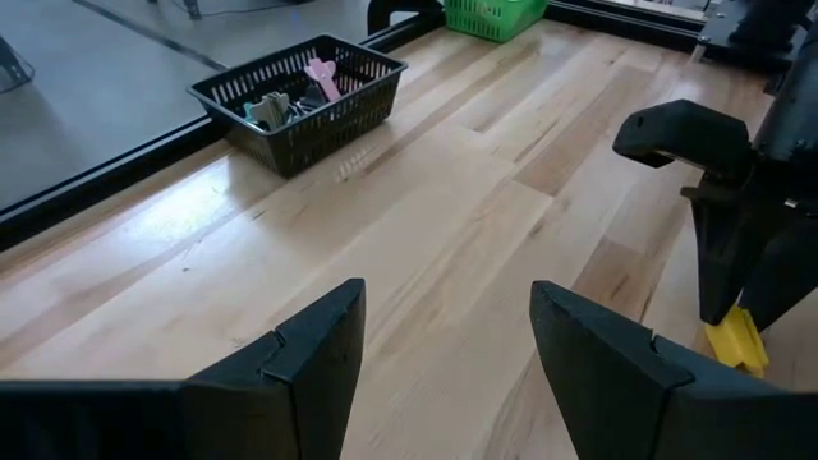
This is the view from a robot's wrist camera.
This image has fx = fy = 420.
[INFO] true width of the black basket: 0.160 m.
